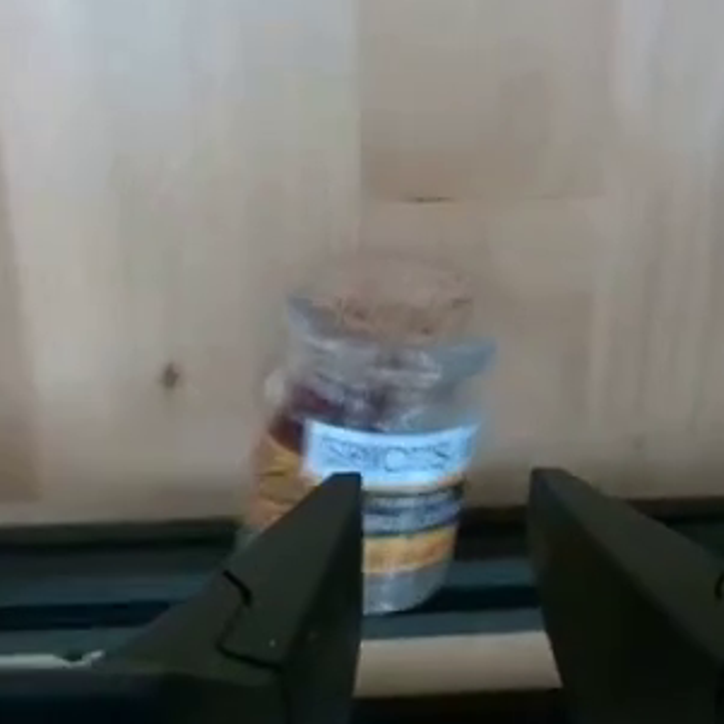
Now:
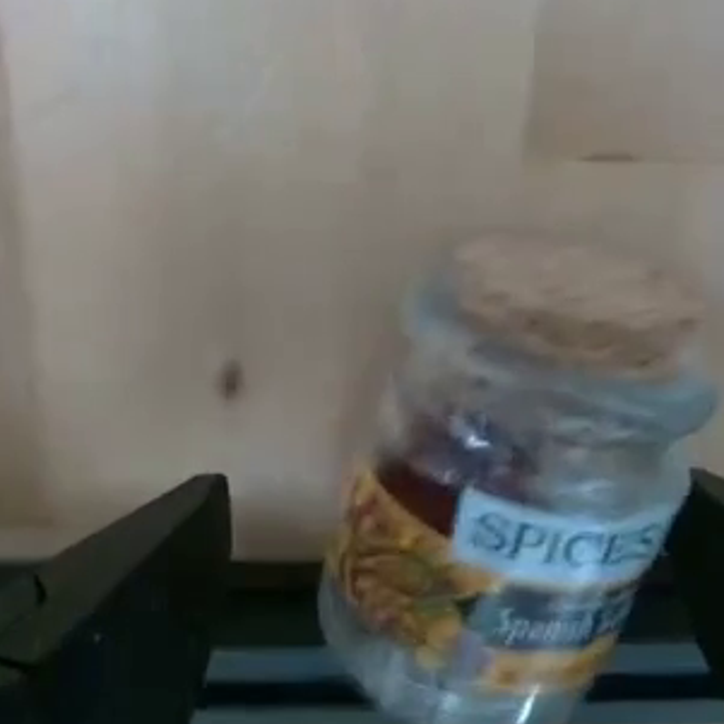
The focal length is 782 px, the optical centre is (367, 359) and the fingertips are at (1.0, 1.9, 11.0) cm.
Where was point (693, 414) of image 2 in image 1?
[474, 360]
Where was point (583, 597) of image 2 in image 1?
[418, 495]
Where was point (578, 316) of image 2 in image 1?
[380, 301]
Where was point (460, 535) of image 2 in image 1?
[314, 455]
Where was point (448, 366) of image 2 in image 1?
[306, 346]
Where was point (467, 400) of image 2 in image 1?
[320, 366]
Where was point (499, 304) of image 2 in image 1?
[330, 298]
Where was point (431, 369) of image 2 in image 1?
[299, 351]
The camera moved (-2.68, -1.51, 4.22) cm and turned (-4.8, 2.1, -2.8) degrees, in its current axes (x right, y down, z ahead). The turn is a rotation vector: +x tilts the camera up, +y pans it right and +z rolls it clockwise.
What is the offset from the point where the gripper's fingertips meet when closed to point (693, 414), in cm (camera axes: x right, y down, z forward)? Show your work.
Same point in image 1: (474, 360)
Lens distortion: small
Corrected for the turn = (474, 360) rotated by (4.8, -2.1, 2.8) degrees = (447, 299)
Shift in x = 447 - 693 = -246 px
Pixels from centre = 447 - 367 = 80 px
Depth = (focal length * move right - pixels from centre * move ahead) / shift = (782 * (-2.68) - 80 * 4.22) / (-246) = (-2095.76 - 337.6) / (-246) = -2433.36 / (-246) = 9.9 cm
Right of the camera = (x - centre x) * depth / focal length = (693 - 367) * 9.9 / 782 = 4.1 cm
Down from the camera = (y - centre y) * depth / focal length = (414 - 359) * 9.9 / 782 = 0.7 cm
From the fingertips = (right, down, depth) - fingertips = (4.1, 0.7, 9.9) - (1.0, 1.9, 11.0) = (3.1, -1.2, -1.1) cm
Is that point where the fingertips would close? maybe
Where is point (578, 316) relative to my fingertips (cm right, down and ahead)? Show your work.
Same point in image 1: (380, 301)
Lens distortion: small
Corrected for the turn = (380, 301) rotated by (4.8, -2.1, 2.8) degrees = (356, 235)
Shift in x = 356 - 578 = -222 px
Pixels from centre = 356 - 367 = -11 px
Depth = (focal length * move right - pixels from centre * move ahead) / shift = (782 * (-2.68) - (-11) * 4.22) / (-222) = (-2095.76 - (-46.42)) / (-222) = -2049.34 / (-222) = 9.2 cm
Right of the camera = (x - centre x) * depth / focal length = (578 - 367) * 9.2 / 782 = 2.5 cm
Down from the camera = (y - centre y) * depth / focal length = (316 - 359) * 9.2 / 782 = -0.5 cm
From the fingertips = (right, down, depth) - fingertips = (2.5, -0.5, 9.2) - (1.0, 1.9, 11.0) = (1.5, -2.4, -1.8) cm
Is that point where the fingertips would close? no
